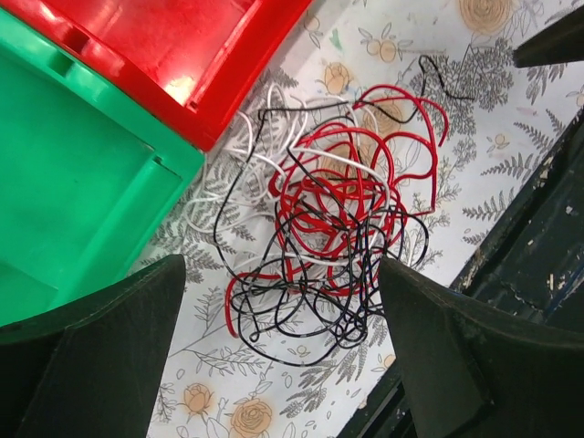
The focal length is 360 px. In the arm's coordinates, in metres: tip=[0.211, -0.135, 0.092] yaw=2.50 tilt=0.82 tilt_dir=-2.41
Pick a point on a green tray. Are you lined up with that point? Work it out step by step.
Green tray: at (94, 172)
Going straight down, the gripper lands at: (257, 241)
Error right in the picture ≈ -0.092 m
Error up in the picture ≈ 0.040 m
Picture right, in the arm's axes = (cos(yaw), sin(yaw)) = (cos(2.50), sin(2.50)) = (-0.801, 0.598)
Picture up, in the arm's axes = (-sin(yaw), cos(yaw)) = (-0.598, -0.801)
Move = error right × picture right + error up × picture up = -0.092 × (-0.801, 0.598) + 0.040 × (-0.598, -0.801) = (0.050, -0.087) m
Goal = tip + move = (0.211, -0.135) + (0.050, -0.087) = (0.261, -0.222) m
Length of the move = √(0.050² + (-0.087)²) = 0.100 m
Lined up (within 0.02 m)? 0.100 ≥ 0.02, so no
